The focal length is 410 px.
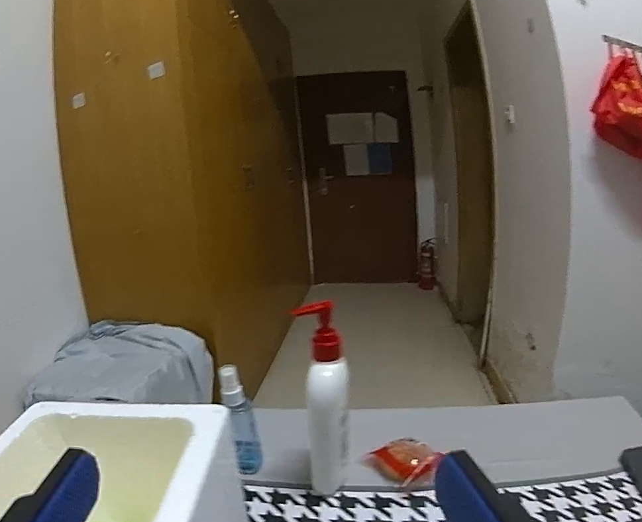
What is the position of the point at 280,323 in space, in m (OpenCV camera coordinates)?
(-0.265, 0.411, 2.641)

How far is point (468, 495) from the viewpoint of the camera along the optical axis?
3.26 inches

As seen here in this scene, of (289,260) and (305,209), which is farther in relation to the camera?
(305,209)

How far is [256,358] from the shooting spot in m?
2.06

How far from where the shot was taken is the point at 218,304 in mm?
1583

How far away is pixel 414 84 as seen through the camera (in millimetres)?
3557

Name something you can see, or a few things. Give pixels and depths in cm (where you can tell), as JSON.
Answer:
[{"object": "small clear spray bottle", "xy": [240, 422]}, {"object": "desk", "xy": [517, 425], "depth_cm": 46.7}, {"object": "red snack packet", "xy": [404, 458], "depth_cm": 39.6}, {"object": "houndstooth cloth", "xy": [344, 521], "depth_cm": 33.6}]

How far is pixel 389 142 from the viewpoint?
3.71 metres

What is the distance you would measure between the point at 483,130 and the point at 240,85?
149.0cm

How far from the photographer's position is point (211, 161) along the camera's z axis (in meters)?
1.56

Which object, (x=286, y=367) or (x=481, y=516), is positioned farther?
(x=286, y=367)

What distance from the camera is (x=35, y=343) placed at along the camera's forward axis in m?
1.20

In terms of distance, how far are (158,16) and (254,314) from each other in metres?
1.50

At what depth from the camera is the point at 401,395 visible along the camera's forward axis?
1947mm

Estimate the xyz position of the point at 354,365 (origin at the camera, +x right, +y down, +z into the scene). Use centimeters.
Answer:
(19.9, 60.3, 230.5)

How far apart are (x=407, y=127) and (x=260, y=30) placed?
5.616 feet

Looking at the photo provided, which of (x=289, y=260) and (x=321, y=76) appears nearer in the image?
(x=289, y=260)

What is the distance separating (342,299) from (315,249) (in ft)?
2.24
